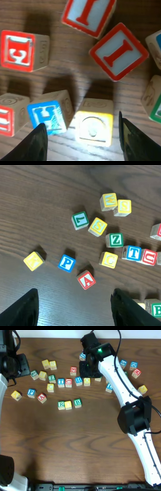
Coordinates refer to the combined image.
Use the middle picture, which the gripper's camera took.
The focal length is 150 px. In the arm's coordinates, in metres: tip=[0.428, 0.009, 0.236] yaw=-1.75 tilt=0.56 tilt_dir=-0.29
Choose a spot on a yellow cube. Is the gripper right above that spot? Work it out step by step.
Yellow cube: at (33, 260)
Where the gripper would land: (66, 271)
Offset right in the image ≈ -0.068 m
Offset up in the image ≈ 0.022 m
Image right, in the arm's axes = (cos(yaw), sin(yaw)) = (cos(-1.75), sin(-1.75)) = (-0.178, -0.984)
Image up, in the arm's axes = (-sin(yaw), cos(yaw)) = (0.984, -0.178)
Move = offset right × image right + offset up × image up = -0.068 × (-0.178, -0.984) + 0.022 × (0.984, -0.178) = (0.034, 0.063) m
Goal = tip + move = (0.428, 0.009) + (0.034, 0.063) = (0.462, 0.072) m
Distance to move = √(0.034² + 0.063²) = 0.072 m
Lined up (within 0.02 m)? 0.072 ≥ 0.02, so no
